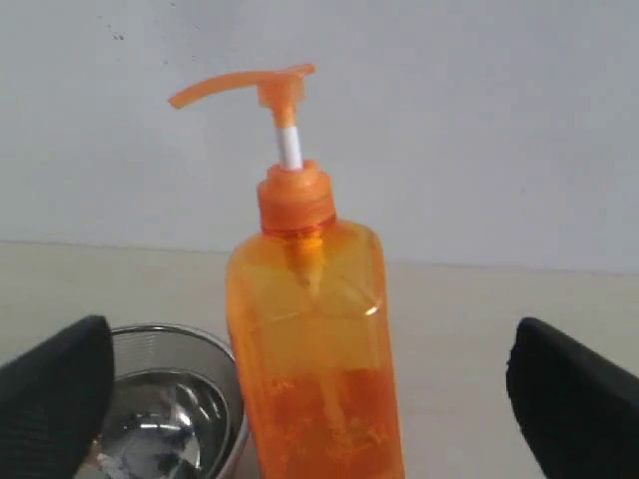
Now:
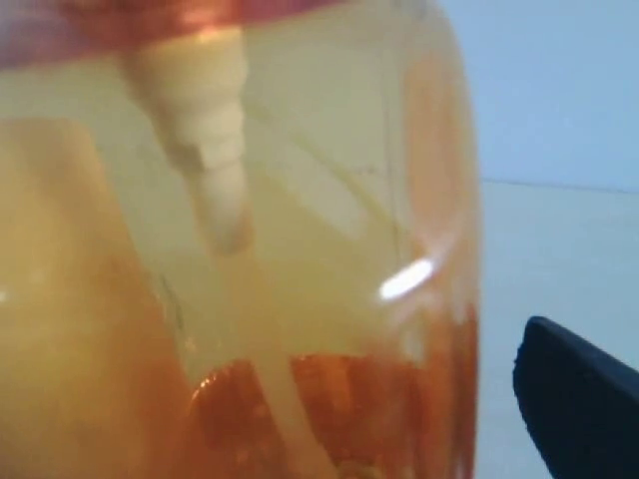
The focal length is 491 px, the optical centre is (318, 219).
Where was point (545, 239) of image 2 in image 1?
[466, 308]
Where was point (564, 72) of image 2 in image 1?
[469, 198]
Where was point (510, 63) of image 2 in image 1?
[435, 192]
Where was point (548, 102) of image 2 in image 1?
[462, 216]
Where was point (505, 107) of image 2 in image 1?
[435, 219]
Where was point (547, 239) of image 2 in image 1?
[467, 308]
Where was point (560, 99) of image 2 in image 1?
[469, 214]
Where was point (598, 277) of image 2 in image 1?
[497, 331]
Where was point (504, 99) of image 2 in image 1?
[434, 214]
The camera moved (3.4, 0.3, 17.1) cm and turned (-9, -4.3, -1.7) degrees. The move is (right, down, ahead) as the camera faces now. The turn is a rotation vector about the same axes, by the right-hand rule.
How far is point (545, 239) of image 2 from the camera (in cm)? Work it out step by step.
Same point in image 1: (466, 308)
Lens distortion: small
Without the rotation = (466, 308) rotated by (9, 4.3, 1.7) degrees = (503, 236)
Parallax in x = 503 - 545 = -42 px
Pixels from centre = 503 - 318 = 185 px
Depth = (focal length * move right - pixels from centre * move ahead) / parallax = (491 * 3.4 - 185 * 17.1) / (-42) = (1669.4 - 3163.5) / (-42) = -1494.1 / (-42) = 35.6 cm
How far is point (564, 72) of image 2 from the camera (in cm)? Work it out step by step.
Same point in image 1: (469, 198)
Lens distortion: small
Without the rotation = (469, 198) rotated by (9, 4.3, 1.7) degrees = (516, 123)
Parallax in y = 123 - 72 = 51 px
Pixels from centre = 123 - 219 = -96 px
Depth = (focal length * move down - pixels from centre * move ahead) / parallax = (491 * 0.3 - (-96) * 17.1) / 51 = (147.3 - (-1641.6)) / 51 = 1788.9 / 51 = 35.1 cm
